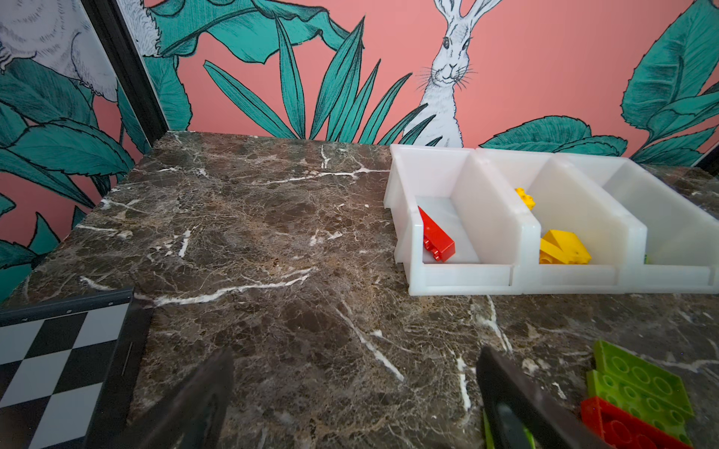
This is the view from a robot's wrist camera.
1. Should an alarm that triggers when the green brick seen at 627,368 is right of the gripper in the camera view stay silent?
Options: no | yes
no
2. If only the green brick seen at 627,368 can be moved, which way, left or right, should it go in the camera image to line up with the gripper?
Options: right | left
left
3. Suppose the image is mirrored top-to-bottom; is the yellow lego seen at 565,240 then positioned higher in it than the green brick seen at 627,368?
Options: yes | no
no
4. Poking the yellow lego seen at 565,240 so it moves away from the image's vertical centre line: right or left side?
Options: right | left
left
